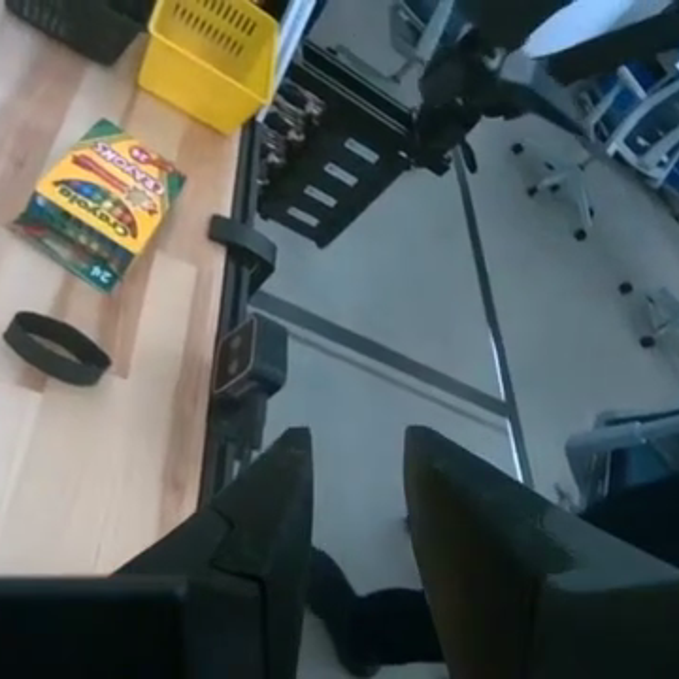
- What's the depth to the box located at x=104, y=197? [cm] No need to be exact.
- I'd estimate 39 centimeters.
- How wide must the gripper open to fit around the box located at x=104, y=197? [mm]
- Approximately 75 millimeters.
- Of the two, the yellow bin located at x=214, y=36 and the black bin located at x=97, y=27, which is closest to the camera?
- That would be the black bin.
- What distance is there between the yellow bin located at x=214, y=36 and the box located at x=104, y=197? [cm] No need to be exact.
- Somewhere around 30 centimeters.
